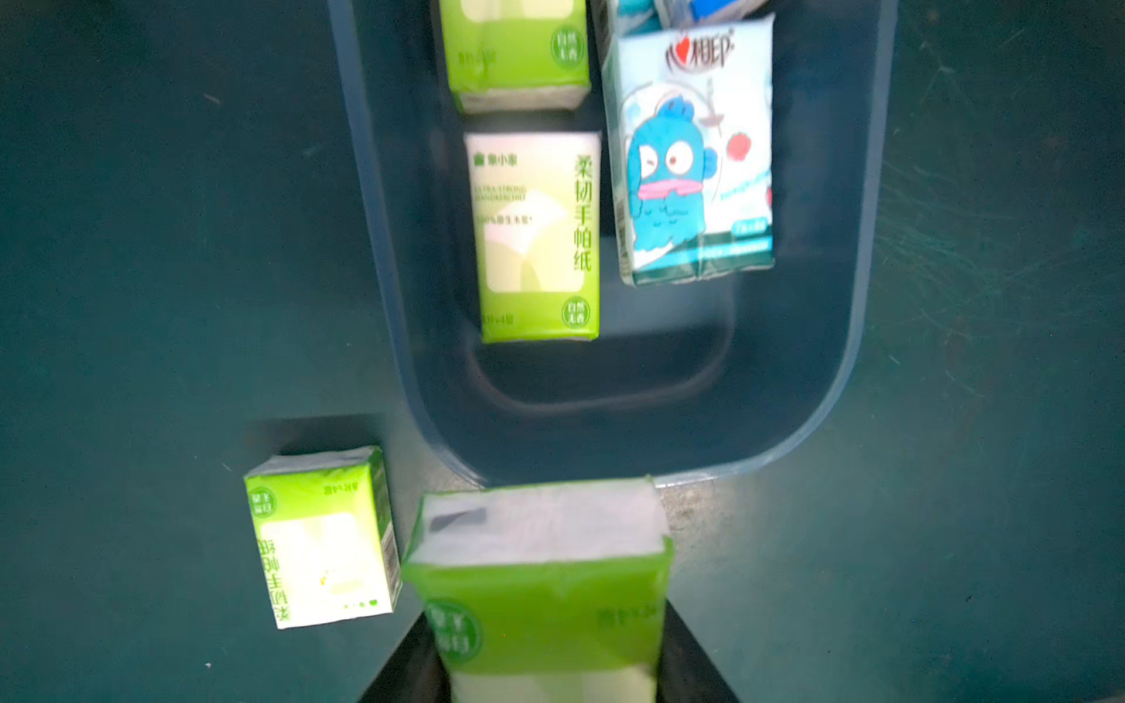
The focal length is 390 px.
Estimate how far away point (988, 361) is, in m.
0.228
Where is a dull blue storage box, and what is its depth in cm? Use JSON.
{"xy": [712, 372], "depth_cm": 20.0}
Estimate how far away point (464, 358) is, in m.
0.188
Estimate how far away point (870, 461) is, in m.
0.234
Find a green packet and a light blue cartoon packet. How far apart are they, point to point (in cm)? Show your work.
Green packet: pixel (537, 567), depth ≈ 6.2 cm
Light blue cartoon packet: pixel (689, 84), depth ≈ 13.1 cm
Gap across the image ≈ 12.8 cm
Depth gap = 13.1 − 6.2 = 6.9 cm
Total distance = √(gap across the image² + depth gap²) = √(12.8² + 6.9²) = 14.5 cm
